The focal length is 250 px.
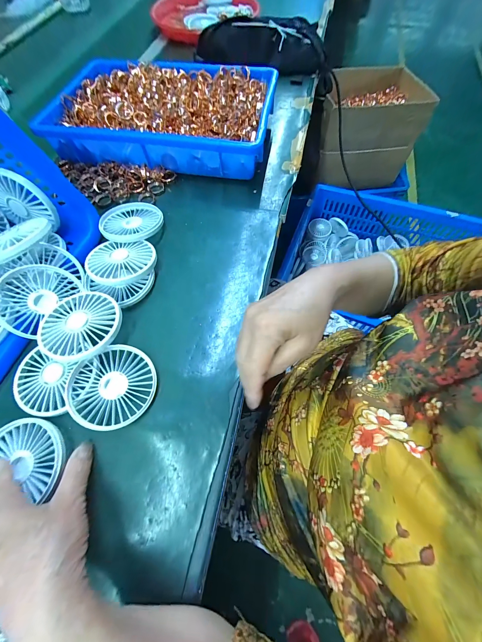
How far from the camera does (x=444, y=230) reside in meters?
0.836

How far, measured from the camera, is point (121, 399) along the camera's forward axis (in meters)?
0.270

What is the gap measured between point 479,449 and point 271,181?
16.06 inches

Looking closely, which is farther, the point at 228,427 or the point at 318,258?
the point at 318,258

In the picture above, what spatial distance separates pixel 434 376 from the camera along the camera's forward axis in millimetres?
193

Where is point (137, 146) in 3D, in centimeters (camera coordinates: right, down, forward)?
(-15.4, -26.1, 37.6)

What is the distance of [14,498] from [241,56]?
0.909 m

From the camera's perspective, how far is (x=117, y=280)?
30.6 centimetres

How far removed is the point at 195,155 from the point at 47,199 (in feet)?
0.690

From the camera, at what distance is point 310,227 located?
0.972 m

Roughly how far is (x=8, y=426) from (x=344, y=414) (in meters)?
0.334

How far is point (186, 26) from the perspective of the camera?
0.565 m

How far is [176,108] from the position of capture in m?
0.425

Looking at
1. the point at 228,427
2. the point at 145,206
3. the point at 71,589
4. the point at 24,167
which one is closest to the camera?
the point at 71,589

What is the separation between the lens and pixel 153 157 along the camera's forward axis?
1.297 ft

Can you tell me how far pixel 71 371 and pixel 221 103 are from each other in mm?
466

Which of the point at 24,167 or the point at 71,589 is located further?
the point at 24,167

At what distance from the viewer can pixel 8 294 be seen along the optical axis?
284 mm

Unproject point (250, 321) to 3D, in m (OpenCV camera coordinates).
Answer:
(0.008, 0.001, 0.220)

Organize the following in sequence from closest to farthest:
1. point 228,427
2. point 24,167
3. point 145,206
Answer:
point 228,427, point 24,167, point 145,206

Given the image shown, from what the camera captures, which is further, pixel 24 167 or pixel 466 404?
pixel 24 167

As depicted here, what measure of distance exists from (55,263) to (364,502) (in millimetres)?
408

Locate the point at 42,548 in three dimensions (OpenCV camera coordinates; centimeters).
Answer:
(-13.7, 15.7, 17.3)
